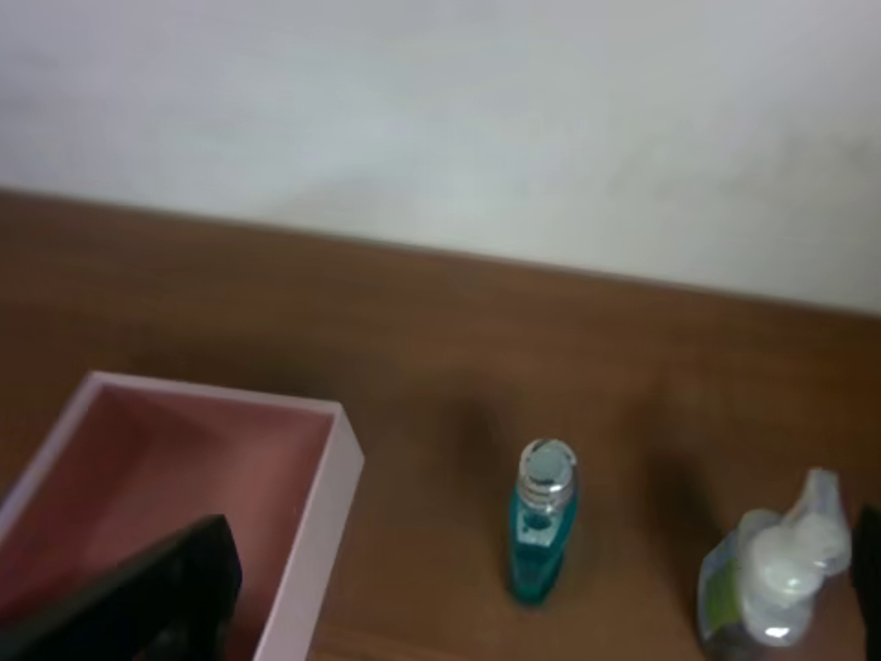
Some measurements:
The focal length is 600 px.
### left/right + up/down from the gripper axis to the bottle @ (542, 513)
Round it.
right by 1cm, down by 16cm

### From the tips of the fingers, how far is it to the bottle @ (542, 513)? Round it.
25cm

